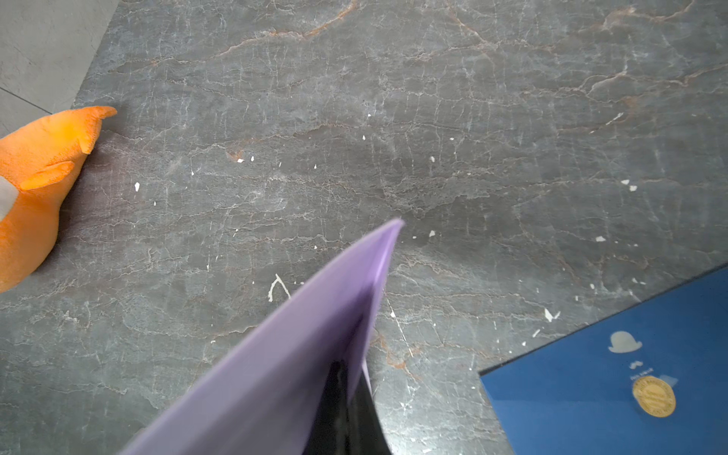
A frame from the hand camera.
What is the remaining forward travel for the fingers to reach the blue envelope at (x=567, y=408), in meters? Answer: 0.056 m
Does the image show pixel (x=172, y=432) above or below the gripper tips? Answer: Below
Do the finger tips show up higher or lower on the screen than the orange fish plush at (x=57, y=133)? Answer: Lower
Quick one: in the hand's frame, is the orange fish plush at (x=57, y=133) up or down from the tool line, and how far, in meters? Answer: 0.052 m up
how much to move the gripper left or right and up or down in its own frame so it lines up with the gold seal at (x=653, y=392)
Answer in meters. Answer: 0.225 m to the right / 0.099 m down
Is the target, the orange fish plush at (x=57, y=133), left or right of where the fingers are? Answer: Left
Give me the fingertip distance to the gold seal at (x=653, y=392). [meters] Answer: 0.253 m
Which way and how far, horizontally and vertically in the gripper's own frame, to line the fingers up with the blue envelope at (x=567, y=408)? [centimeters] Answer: 16.6 cm to the right / 11.5 cm down
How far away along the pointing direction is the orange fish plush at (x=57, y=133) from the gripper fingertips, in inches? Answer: 8.3 in
